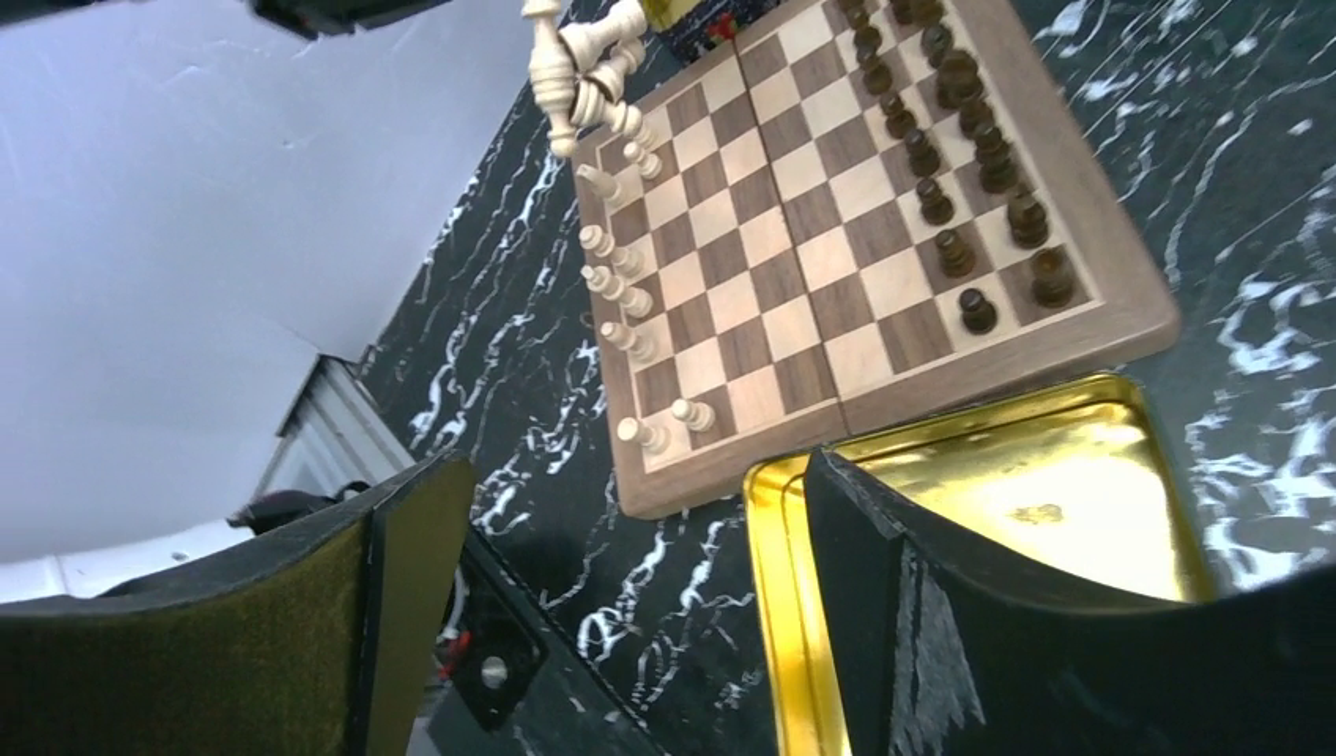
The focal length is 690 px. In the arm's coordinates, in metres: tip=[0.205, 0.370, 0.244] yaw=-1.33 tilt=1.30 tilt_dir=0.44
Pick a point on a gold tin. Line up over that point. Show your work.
Gold tin: pixel (1042, 465)
Going straight down, the gripper lands at: (933, 558)
Offset right in the image ≈ 0.054 m
Offset up in the image ≈ 0.036 m
Image right, in the arm's axes = (cos(yaw), sin(yaw)) = (cos(-1.33), sin(-1.33)) = (0.238, -0.971)
Image up, in the arm's axes = (-sin(yaw), cos(yaw)) = (0.971, 0.238)
Move = offset right · image right + offset up · image up = 0.054 · (0.238, -0.971) + 0.036 · (0.971, 0.238) = (0.048, -0.044) m
Goal = tip + move = (0.205, 0.370) + (0.048, -0.044) = (0.253, 0.326) m
Length of the move = √(0.048² + (-0.044)²) = 0.065 m
Lined up to begin with (within 0.02 m)? 0.065 ≥ 0.02, so no
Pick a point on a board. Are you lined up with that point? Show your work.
Board: pixel (804, 329)
Going straight down, the gripper lands at: (933, 558)
Offset right in the image ≈ -0.042 m
Offset up in the image ≈ 0.121 m
Image right, in the arm's axes = (cos(yaw), sin(yaw)) = (cos(-1.33), sin(-1.33)) = (0.238, -0.971)
Image up, in the arm's axes = (-sin(yaw), cos(yaw)) = (0.971, 0.238)
Move = offset right · image right + offset up · image up = -0.042 · (0.238, -0.971) + 0.121 · (0.971, 0.238) = (0.107, 0.070) m
Goal = tip + move = (0.205, 0.370) + (0.107, 0.070) = (0.312, 0.440) m
Length of the move = √(0.107² + 0.070²) = 0.128 m
Lined up (within 0.02 m)? 0.128 ≥ 0.02, so no
